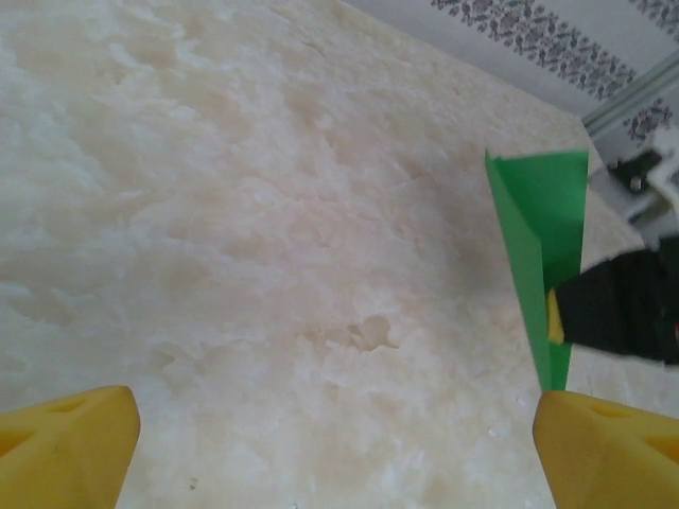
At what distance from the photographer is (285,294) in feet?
0.950

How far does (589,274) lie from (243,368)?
21.8cm

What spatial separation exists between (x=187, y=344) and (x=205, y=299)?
0.099 feet

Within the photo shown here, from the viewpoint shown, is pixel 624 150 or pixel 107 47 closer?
pixel 107 47

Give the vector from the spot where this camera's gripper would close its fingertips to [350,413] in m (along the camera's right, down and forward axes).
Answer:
(0.011, 0.068, 0.181)

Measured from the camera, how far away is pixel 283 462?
239 millimetres

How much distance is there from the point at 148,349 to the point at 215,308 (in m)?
0.047

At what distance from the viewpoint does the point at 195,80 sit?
1.097ft

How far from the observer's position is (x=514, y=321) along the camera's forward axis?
0.406 m

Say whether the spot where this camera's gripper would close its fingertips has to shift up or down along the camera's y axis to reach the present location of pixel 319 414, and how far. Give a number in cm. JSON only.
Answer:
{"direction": "down", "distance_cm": 6.4}

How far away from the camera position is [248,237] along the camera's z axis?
0.968 feet

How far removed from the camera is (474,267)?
1.353ft

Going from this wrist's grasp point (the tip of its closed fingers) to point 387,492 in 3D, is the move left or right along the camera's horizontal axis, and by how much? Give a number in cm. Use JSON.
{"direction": "right", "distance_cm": 3.4}

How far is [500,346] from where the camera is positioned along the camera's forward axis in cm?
38.0

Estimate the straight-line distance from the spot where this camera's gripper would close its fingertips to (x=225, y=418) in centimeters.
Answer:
16.3

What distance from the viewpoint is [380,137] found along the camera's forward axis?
16.86 inches

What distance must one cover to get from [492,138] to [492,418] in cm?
37.7

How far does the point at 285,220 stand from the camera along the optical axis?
318 millimetres

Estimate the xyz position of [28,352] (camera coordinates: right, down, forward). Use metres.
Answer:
(-0.148, 0.046, 0.201)

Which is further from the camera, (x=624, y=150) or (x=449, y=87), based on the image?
(x=624, y=150)

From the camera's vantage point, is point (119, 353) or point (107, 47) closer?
point (119, 353)

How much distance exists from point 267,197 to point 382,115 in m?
0.198

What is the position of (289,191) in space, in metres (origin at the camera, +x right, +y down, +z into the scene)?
(-0.035, -0.053, 0.333)

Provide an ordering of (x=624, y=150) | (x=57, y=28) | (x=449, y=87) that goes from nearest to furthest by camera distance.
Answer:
(x=57, y=28), (x=449, y=87), (x=624, y=150)

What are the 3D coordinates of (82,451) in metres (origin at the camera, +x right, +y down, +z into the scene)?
(-0.046, 0.035, 0.075)

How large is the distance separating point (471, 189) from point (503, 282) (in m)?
0.116

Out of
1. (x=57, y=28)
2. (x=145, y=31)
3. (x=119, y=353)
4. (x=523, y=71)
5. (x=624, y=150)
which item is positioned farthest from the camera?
(x=624, y=150)
